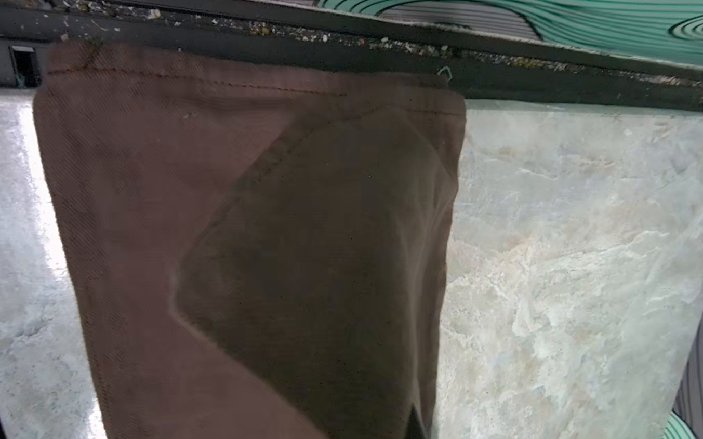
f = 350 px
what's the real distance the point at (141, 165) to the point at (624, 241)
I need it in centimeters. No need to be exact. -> 42 cm
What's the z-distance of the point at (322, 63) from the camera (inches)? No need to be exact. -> 10 in
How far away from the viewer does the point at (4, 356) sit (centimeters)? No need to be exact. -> 20 cm
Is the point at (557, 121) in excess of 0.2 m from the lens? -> Yes
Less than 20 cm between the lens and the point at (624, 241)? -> No
